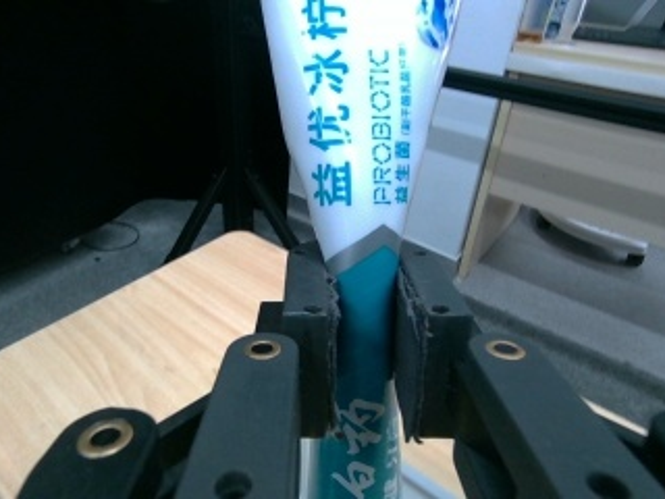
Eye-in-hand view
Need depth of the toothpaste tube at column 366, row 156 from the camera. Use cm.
8.6 cm
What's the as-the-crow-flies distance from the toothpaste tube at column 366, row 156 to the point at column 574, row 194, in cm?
132.5 cm
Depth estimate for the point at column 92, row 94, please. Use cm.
130.8 cm
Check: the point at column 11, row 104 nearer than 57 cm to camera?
nope
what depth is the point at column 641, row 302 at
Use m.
1.495 m
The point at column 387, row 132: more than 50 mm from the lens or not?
yep
